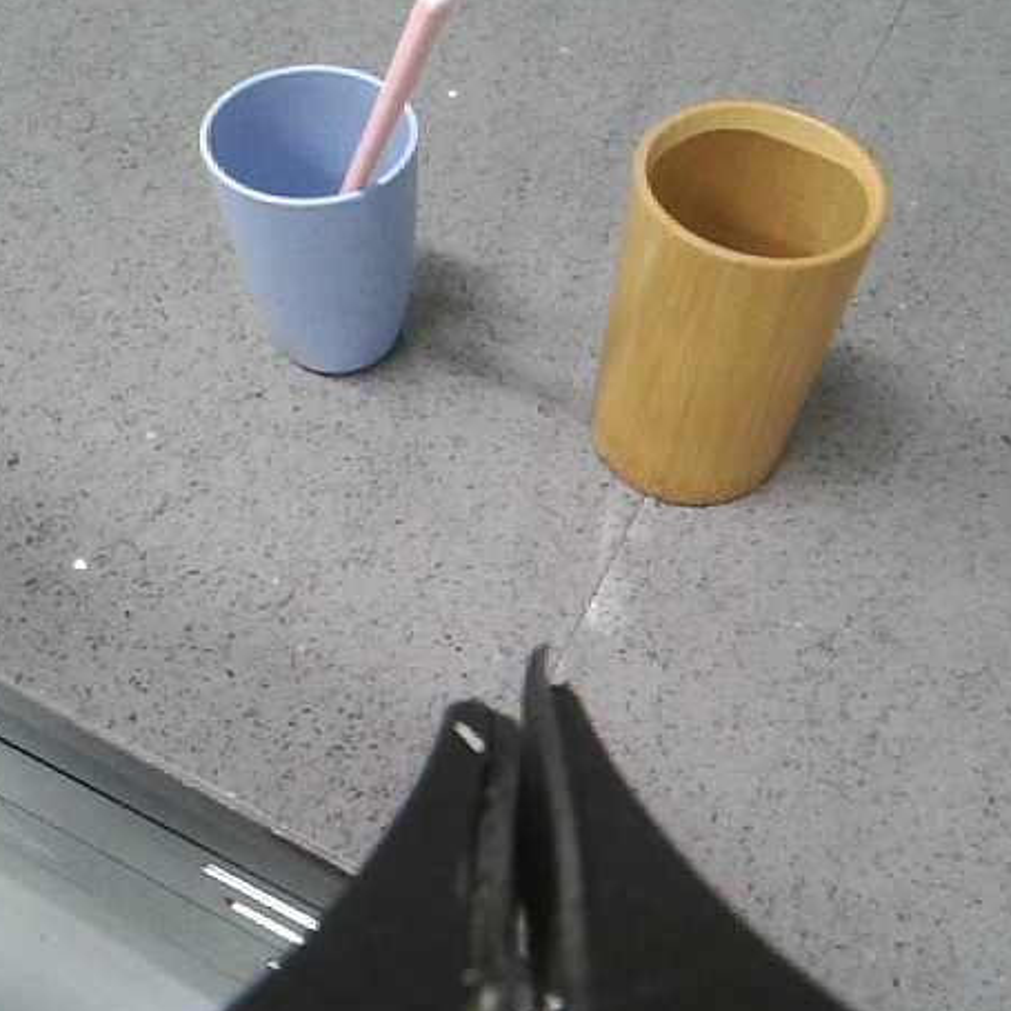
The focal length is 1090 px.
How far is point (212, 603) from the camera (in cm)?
40.4
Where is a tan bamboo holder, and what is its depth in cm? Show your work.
Pixel: (756, 218)
Edge pixels: (629, 482), (793, 113)
Size in the image = √((793 − 629)² + (482 − 113)²) = 404 px
Physical size ≈ 14.6 cm
Depth = focal length × physical size / size in the image = 1090 × 14.6 / 404 = 39.4 cm
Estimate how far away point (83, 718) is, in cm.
37.5
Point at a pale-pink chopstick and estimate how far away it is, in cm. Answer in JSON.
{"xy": [409, 45], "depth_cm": 30.2}
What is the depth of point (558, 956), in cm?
7.4
